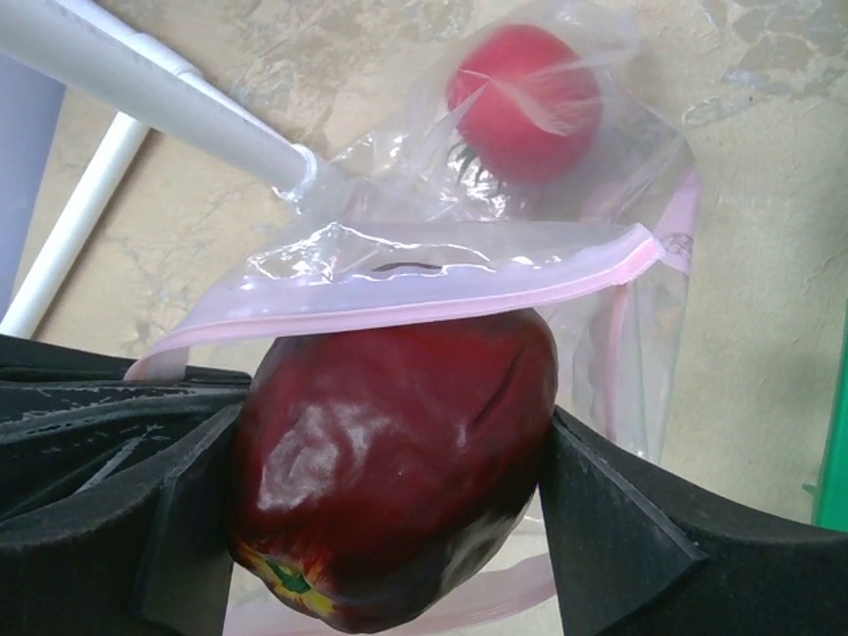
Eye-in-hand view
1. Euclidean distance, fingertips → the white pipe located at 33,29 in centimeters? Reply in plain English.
Roughly 18.5 cm.
